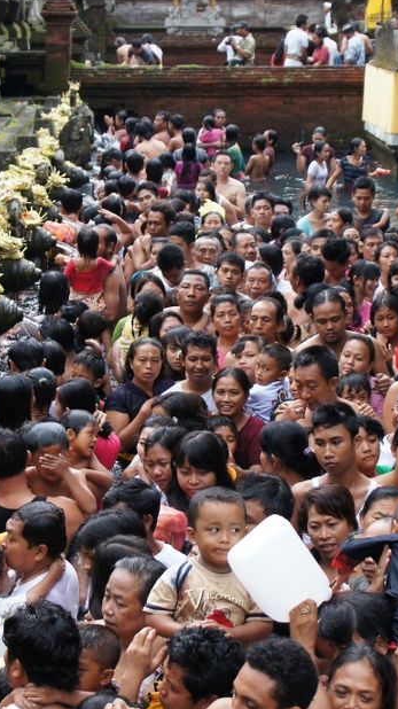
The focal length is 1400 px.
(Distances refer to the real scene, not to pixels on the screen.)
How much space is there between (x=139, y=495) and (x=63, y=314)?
11.6 feet

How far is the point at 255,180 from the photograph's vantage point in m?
19.4

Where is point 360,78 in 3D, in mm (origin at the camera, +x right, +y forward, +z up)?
(2728, 23847, 4649)

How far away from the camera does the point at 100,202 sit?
13.2 m

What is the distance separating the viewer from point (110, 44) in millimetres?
30924

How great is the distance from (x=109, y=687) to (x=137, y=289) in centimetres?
553

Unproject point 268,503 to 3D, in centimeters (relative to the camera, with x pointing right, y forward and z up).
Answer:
(28, 553, -59)

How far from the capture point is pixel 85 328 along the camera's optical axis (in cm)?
866

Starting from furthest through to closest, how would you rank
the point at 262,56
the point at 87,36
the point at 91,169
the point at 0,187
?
1. the point at 262,56
2. the point at 87,36
3. the point at 91,169
4. the point at 0,187

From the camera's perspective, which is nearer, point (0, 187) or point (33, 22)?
point (0, 187)

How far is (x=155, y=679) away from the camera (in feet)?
14.9

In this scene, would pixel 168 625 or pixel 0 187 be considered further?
pixel 0 187

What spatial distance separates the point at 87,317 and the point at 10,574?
3400 mm

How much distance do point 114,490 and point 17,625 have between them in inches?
65.4

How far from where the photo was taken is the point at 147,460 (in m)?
6.09

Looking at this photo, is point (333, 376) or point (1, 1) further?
point (1, 1)

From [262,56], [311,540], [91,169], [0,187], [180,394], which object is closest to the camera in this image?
[311,540]

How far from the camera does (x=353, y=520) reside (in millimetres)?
5452

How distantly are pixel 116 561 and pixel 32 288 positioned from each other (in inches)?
283

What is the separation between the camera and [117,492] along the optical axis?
571 cm

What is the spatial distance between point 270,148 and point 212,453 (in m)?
12.5

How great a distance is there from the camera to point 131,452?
7.33m

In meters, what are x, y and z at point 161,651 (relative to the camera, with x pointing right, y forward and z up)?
(-0.12, 4.30, -0.91)
